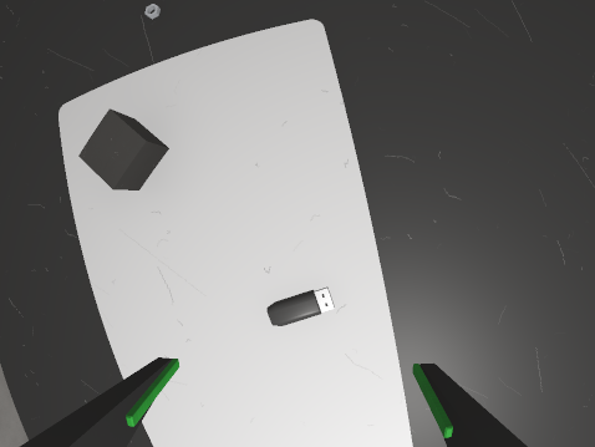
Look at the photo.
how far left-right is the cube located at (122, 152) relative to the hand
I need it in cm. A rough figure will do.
Looks like 10 cm left.
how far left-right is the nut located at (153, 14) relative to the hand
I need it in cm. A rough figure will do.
Looks like 11 cm left.
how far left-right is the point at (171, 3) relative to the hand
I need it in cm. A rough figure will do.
Looks like 10 cm left.
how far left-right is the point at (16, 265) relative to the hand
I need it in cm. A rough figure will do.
Looks like 24 cm left.
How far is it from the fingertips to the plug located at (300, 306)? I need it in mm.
90 mm away.
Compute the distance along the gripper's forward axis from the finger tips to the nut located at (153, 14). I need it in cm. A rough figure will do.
Still 10 cm.
